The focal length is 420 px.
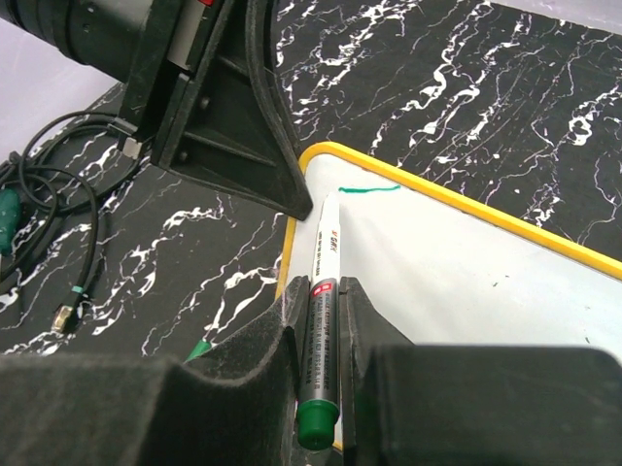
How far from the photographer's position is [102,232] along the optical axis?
0.47 metres

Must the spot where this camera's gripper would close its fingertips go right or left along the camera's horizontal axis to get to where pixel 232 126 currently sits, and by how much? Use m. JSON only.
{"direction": "left", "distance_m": 0.043}

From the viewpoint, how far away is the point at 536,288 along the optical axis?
0.584 feet

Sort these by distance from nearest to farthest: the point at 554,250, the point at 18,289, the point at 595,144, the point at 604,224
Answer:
the point at 554,250 < the point at 604,224 < the point at 595,144 < the point at 18,289

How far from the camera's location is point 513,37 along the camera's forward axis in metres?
0.52

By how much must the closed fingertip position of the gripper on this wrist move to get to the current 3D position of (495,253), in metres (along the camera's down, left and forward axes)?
(-0.010, -0.078, 0.034)

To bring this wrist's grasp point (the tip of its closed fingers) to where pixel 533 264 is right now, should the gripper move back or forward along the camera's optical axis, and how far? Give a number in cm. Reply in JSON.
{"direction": "forward", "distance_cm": 2.6}

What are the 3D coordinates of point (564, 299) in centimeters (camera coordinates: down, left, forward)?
(2.9, -11.0, 17.3)

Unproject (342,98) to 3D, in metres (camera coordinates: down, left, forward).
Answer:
(-0.165, -0.040, 0.518)

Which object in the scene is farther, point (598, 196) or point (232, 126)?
point (598, 196)

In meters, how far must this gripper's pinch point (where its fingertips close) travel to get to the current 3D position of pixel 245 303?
0.26

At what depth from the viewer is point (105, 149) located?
0.54m

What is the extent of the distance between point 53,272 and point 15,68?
0.28m

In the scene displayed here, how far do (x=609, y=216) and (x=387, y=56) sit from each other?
32.9 centimetres

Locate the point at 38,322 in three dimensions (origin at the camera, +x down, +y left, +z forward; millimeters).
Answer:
(88, 265, 429)

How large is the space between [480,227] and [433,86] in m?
0.37

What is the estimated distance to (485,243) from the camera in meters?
0.18

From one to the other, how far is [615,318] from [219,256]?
0.34m

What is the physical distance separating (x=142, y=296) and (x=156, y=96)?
0.912 feet

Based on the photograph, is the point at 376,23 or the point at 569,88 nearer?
the point at 569,88

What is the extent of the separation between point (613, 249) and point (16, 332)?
1.870ft

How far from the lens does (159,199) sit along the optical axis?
48.4 cm

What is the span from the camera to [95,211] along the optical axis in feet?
1.55

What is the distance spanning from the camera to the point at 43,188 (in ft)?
1.72

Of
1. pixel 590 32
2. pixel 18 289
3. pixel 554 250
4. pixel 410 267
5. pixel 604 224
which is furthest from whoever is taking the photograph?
pixel 590 32

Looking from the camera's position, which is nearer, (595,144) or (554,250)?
(554,250)

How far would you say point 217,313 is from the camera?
1.309ft
